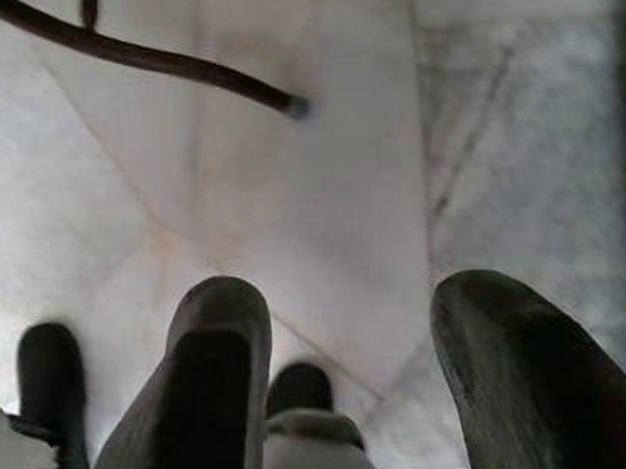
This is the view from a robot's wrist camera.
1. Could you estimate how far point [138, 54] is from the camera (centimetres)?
54.1 cm
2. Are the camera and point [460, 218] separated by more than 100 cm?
No
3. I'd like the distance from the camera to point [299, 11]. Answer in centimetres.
67.2 cm
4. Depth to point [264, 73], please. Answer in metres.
0.664 m
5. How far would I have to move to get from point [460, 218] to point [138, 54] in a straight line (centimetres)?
36.6 cm
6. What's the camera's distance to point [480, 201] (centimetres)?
65.7 cm
